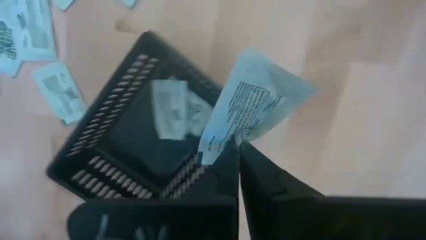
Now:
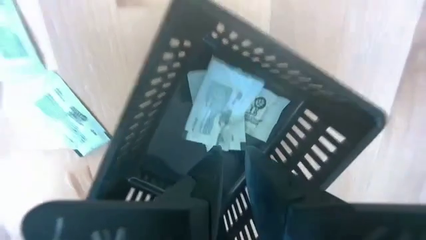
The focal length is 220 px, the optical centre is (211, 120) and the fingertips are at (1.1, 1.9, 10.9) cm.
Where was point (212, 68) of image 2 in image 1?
[169, 80]
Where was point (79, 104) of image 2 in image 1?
[74, 87]
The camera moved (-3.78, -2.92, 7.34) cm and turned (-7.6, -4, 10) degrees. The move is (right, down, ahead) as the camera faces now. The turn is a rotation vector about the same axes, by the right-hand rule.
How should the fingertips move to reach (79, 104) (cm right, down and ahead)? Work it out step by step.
In image 1: (74, 87)
Lens distortion: small
Corrected for the turn = (74, 87) rotated by (7.6, 4, -10) degrees = (86, 81)
Disparity in y = 81 − 104 = -23 px
Pixels from centre = 81 − 120 = -39 px
Depth = (focal length × move down − pixels from centre × move ahead) / disparity = (220 × (-2.92) − (-39) × 7.34) / (-23) = (-642.4 − (-286.26)) / (-23) = -356.14 / (-23) = 15.5 cm
Right of the camera ≈ -9.5 cm
Down from the camera ≈ -1.1 cm
Offset = (right, down, depth) − fingertips = (-9.5, -1.1, 15.5) − (1.1, 1.9, 10.9) = (-10.6, -3.0, 4.6) cm
Between the fingers? no
